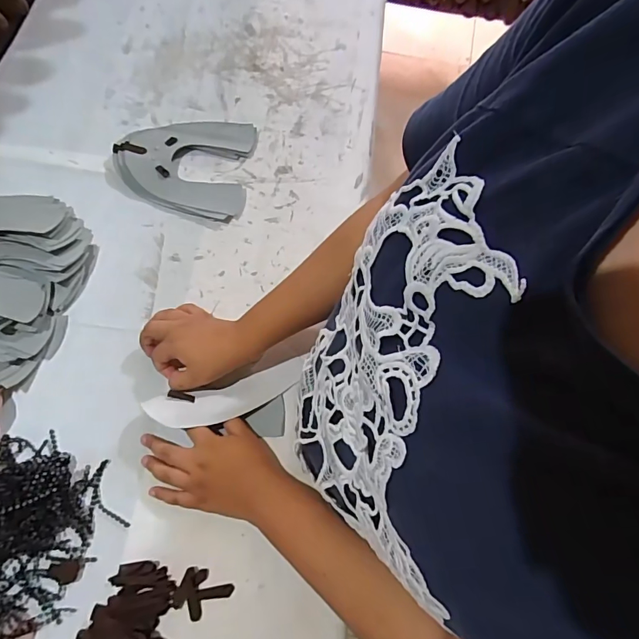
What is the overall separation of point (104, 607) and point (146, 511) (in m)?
0.084

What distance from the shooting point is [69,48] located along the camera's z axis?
2.216ft

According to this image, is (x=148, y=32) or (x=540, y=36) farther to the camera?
(x=148, y=32)

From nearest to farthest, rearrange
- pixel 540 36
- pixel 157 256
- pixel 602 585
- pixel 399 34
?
1. pixel 602 585
2. pixel 540 36
3. pixel 157 256
4. pixel 399 34

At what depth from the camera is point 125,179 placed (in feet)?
1.911

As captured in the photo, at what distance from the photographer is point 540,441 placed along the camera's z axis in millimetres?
158

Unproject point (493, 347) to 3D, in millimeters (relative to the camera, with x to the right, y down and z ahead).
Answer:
(72, 12, 180)

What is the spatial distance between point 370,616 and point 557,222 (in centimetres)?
30.3

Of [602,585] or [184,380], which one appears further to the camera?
[184,380]

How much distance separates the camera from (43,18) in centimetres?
70.3

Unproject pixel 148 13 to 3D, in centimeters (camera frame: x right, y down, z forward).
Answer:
(-28.3, -50.7, 71.7)

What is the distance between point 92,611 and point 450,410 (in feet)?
1.349

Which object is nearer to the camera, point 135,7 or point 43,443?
point 43,443

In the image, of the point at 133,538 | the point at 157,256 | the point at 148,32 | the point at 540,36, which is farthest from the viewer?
the point at 148,32

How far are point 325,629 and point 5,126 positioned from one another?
0.755 meters

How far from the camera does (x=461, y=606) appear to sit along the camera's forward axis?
18.2 centimetres

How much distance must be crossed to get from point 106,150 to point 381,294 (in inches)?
21.37

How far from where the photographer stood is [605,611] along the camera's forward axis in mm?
136

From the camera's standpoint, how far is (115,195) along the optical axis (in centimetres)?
58.3

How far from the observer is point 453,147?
0.696ft

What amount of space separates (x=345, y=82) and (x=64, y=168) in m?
0.432

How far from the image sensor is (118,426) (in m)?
0.469

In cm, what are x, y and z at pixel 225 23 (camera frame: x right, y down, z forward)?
(-15.2, -48.1, 70.3)
